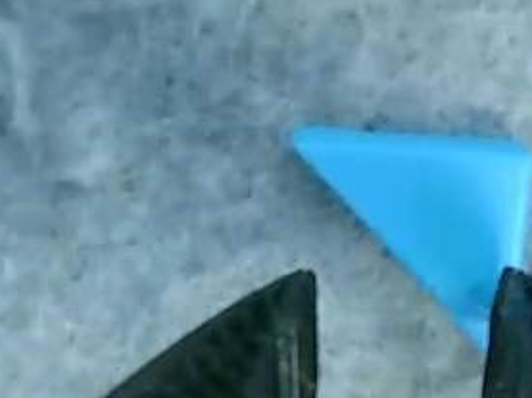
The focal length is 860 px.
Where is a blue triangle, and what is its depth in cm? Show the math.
Position in the image: (442, 199)
Opposite edges: (385, 243), (495, 141)
Span in pixels = √((495 − 385)² + (243 − 141)²) = 150 px
Real span ≈ 2.2 cm
Depth = focal length × real span / span in pixels = 860 × 2.2 / 150 = 12.6 cm
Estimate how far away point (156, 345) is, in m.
0.137
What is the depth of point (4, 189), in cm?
13.1
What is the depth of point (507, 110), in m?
0.129
